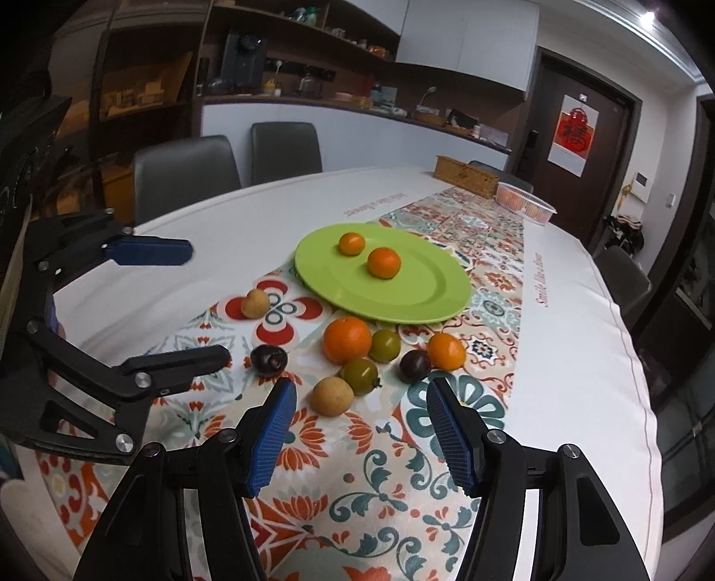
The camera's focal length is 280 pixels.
> Verify: pixel (531, 334) has smaller depth from the camera than pixel (414, 441).
no
> Looking at this photo, what's the depth of pixel (309, 251)? Give it in centimeters. Leave out the unit.
32.5
> How far from pixel (309, 251) is pixel (258, 425)? Give it in centimeters. Leave out the unit.
26.6
